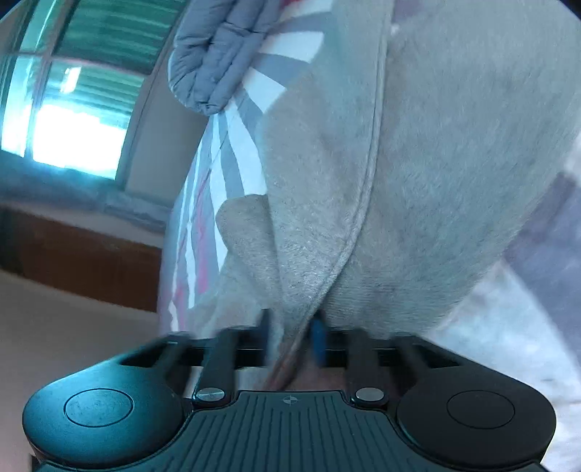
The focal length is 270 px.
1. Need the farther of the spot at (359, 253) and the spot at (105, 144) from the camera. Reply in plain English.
The spot at (105, 144) sits farther back.
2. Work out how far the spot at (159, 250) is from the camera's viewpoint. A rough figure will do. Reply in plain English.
Looks like 1859 mm.
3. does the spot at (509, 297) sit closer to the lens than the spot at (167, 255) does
Yes.
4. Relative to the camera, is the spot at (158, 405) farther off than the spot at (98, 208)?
No.
